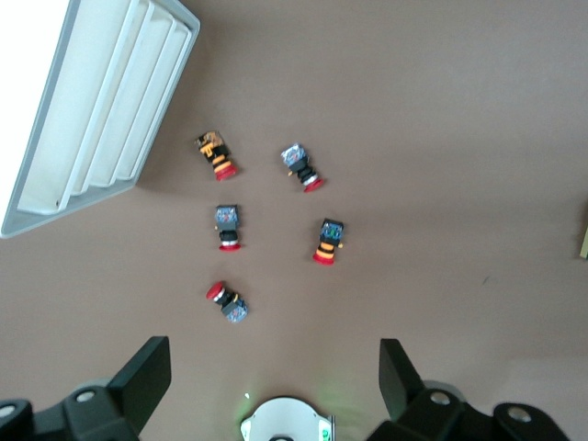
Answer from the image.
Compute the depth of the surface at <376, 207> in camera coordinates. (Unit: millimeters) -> 613 millimeters
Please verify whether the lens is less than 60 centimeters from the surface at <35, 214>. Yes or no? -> Yes
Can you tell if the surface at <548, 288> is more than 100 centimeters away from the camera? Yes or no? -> No
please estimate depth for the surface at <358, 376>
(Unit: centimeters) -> 72 centimeters
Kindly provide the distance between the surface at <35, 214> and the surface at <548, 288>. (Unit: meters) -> 0.80 meters
